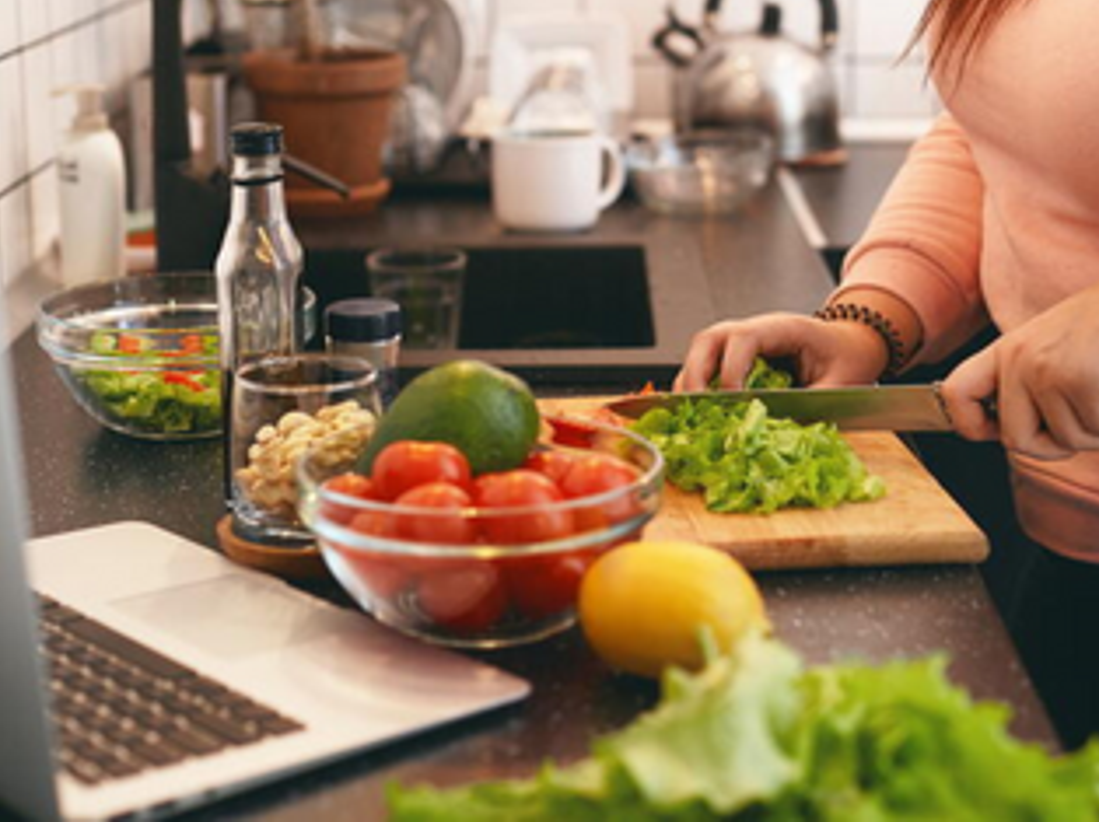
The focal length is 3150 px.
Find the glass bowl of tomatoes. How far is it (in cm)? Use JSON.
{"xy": [481, 533], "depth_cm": 153.1}
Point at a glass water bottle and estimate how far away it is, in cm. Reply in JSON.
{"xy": [257, 320], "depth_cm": 180.2}
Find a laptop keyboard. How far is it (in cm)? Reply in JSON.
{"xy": [138, 701], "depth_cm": 149.2}
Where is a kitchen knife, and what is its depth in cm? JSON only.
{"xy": [869, 407], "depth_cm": 182.9}
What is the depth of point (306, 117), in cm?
268.3
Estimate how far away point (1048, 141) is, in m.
1.777
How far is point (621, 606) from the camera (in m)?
1.497
